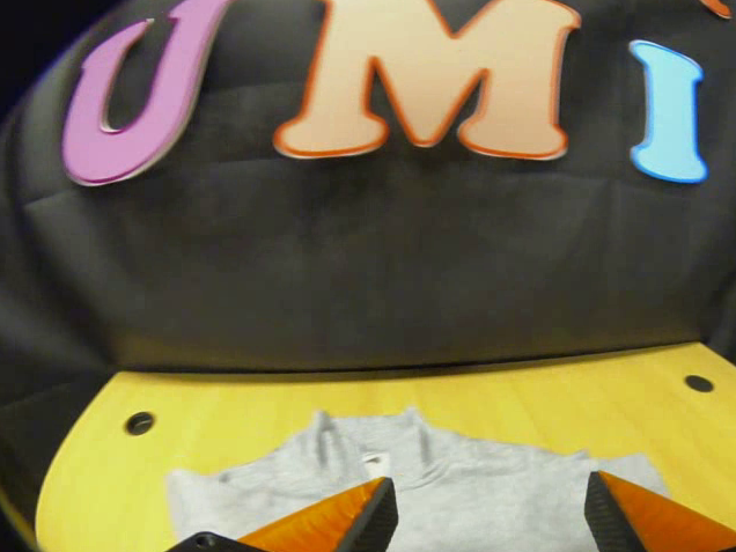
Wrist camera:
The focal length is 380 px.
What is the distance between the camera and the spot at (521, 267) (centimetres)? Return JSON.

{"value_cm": 41.5}

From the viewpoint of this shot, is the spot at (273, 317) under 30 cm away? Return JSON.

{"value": false}

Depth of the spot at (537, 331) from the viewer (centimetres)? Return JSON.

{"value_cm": 43.3}

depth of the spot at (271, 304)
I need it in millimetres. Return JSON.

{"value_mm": 435}

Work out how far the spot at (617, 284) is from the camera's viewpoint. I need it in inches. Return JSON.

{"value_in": 16.2}

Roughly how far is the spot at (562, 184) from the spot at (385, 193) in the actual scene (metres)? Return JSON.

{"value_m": 0.209}

